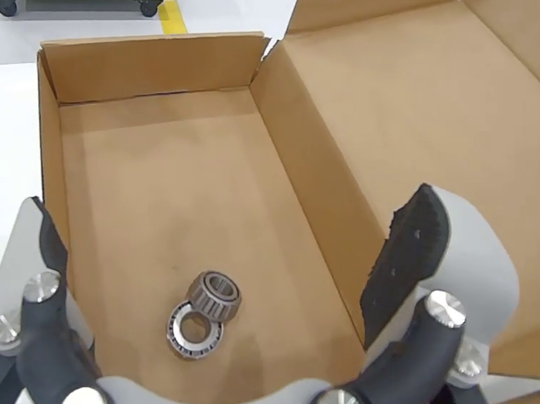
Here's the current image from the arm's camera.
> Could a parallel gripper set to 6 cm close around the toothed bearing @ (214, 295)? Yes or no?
Yes.
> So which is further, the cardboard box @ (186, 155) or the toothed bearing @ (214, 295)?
The cardboard box.
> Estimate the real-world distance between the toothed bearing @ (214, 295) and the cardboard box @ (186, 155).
5.4 in.
